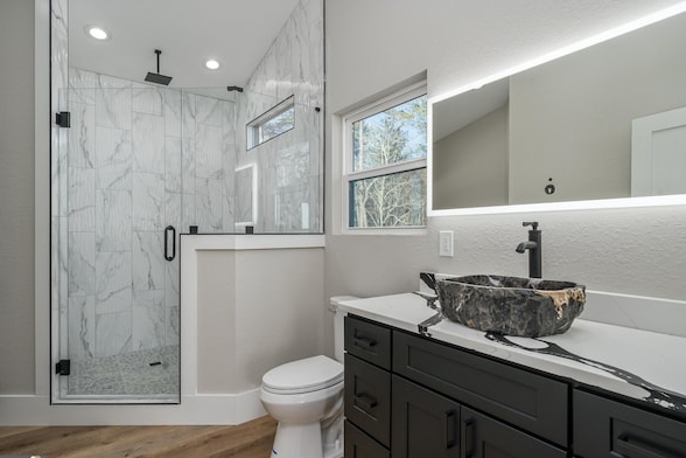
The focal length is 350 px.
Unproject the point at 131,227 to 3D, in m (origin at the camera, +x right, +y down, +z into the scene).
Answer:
(-1.69, -0.01, 2.85)

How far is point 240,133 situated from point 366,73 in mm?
1086

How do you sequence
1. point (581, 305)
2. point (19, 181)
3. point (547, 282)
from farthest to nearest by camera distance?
point (19, 181) → point (547, 282) → point (581, 305)

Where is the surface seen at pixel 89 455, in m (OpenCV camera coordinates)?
(-1.33, 1.19, 1.87)

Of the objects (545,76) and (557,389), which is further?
(545,76)

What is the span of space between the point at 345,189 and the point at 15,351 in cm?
229

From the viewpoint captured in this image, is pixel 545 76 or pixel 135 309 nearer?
pixel 545 76

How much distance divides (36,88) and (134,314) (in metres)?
1.76

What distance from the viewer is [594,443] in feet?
2.31

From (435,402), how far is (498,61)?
51.0 inches

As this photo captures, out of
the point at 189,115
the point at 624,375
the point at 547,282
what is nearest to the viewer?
the point at 624,375

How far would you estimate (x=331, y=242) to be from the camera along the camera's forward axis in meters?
2.49

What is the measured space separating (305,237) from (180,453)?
141 centimetres

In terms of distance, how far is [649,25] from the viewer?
3.39 ft

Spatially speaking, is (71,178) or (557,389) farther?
(71,178)

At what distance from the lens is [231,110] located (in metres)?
2.65

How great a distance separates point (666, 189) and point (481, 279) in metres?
0.61

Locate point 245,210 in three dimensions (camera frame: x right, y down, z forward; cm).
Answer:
(-67, -12, 245)

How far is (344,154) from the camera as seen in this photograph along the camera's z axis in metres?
2.46

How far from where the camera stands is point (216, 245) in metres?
2.17

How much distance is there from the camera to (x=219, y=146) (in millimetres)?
2676

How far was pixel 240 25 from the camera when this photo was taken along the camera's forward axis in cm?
299

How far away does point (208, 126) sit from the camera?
106 inches
